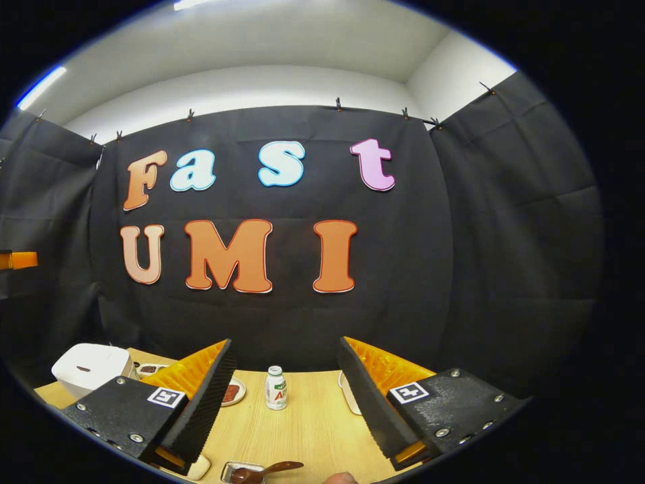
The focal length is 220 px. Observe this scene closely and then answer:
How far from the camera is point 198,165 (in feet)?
2.51

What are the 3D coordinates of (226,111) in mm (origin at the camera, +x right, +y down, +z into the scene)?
(-432, -735, 794)

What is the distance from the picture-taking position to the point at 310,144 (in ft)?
2.72

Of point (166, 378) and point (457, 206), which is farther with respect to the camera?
point (457, 206)

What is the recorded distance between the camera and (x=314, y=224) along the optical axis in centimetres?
80.2

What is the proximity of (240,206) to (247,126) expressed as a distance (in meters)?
0.44

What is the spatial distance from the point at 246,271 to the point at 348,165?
0.63 meters

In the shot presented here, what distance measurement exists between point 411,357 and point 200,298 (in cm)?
97.1

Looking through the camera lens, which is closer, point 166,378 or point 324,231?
point 166,378

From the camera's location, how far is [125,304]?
725mm

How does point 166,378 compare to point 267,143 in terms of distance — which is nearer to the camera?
point 166,378

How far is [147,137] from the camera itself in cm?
72.7

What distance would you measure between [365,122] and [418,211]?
53.6 cm

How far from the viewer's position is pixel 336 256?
79.7 cm

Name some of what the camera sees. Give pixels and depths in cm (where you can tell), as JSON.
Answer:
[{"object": "small metal chopstick holder", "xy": [242, 472]}, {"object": "small white bottle", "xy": [275, 388], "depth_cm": 42.9}, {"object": "wooden table", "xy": [294, 430]}]

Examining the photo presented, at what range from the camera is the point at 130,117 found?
2.279 ft

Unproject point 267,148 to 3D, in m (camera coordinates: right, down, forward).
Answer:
(-0.213, -0.445, 0.805)

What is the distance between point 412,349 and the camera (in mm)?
785
